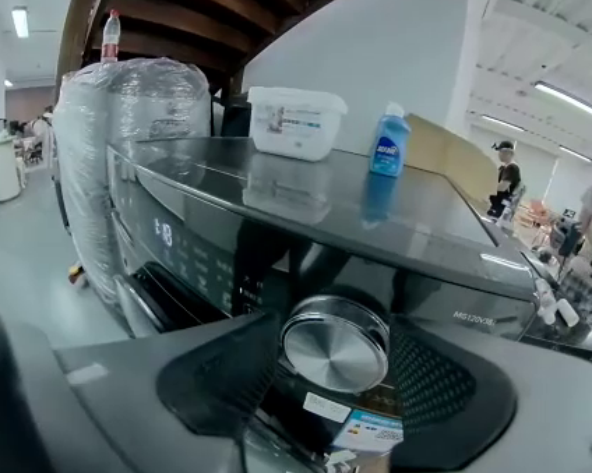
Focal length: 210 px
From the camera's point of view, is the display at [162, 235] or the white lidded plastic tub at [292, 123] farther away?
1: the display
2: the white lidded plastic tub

2

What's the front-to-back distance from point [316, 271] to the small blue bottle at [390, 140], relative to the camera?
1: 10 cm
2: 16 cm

2

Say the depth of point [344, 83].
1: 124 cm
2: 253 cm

1

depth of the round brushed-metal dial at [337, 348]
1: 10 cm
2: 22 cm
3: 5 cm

1

